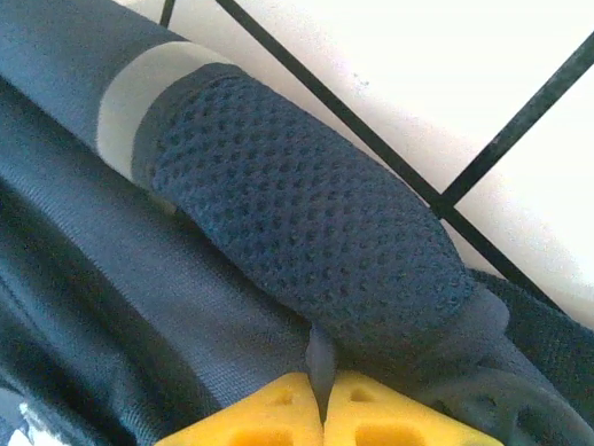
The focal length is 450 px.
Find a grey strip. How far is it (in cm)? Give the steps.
Location: (139, 84)
Edges: (101, 155), (194, 44)
Size in pixels = sqrt((194 - 101)^2 + (155 - 44)^2) = 145 px
Real size ≈ 3.3 cm
Distance from the camera = focal length * real size / size in pixels = 450 * 3.3 / 145 = 10.2 cm
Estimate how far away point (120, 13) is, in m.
0.106
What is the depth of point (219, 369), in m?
0.109
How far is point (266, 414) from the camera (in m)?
0.073
